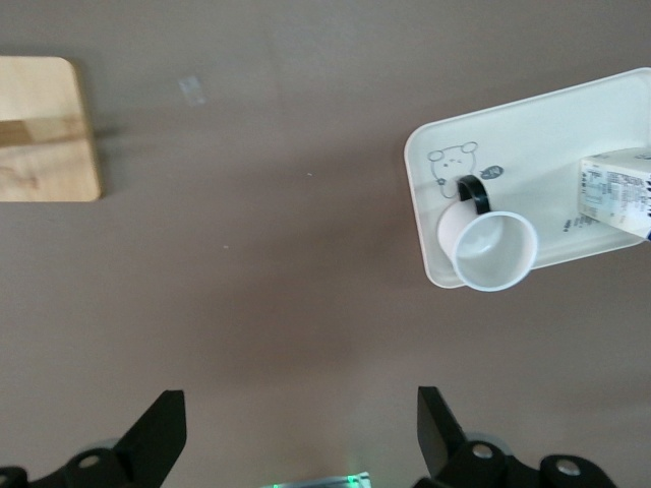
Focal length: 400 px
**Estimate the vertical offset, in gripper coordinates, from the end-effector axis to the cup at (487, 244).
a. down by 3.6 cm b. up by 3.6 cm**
b

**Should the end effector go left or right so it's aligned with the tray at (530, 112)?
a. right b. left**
a

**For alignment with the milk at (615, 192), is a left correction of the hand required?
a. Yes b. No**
b

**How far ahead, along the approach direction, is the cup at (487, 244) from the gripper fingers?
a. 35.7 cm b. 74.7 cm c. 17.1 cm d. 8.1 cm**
a

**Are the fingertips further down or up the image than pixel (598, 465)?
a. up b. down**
a

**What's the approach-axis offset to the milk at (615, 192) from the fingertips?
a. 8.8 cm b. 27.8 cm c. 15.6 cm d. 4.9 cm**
b

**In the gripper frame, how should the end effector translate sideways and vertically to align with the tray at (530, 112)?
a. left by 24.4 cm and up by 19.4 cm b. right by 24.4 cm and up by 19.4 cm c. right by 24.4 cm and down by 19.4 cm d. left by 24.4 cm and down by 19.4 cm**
b

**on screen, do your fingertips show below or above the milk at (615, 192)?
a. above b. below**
b

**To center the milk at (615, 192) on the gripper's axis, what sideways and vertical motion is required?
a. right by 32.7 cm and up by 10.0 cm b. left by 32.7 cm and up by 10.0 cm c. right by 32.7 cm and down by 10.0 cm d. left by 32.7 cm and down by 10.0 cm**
a

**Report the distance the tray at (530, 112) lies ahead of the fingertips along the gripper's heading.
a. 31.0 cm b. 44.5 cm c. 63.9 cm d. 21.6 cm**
a

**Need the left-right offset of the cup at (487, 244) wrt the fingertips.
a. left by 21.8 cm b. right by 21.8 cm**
b

